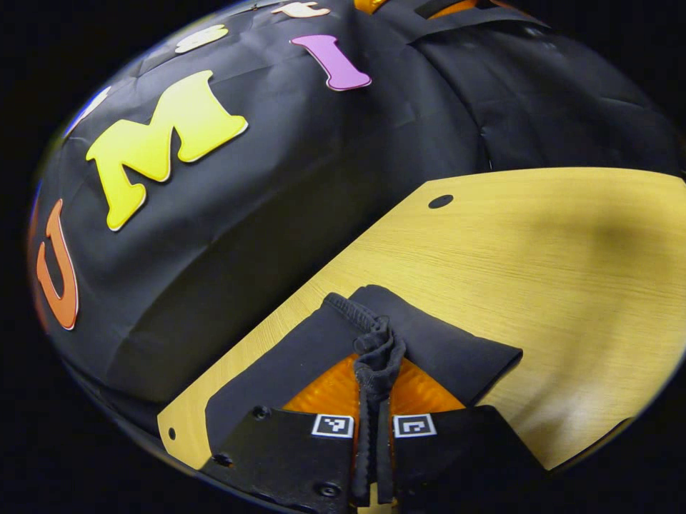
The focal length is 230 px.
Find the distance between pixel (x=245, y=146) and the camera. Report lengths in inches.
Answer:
14in
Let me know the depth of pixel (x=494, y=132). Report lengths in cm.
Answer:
47cm
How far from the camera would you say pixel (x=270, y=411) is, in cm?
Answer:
7cm
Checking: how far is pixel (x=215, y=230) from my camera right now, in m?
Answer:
0.37m
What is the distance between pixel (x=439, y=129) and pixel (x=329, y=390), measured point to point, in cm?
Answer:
70cm
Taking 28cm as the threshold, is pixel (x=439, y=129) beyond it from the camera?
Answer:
yep
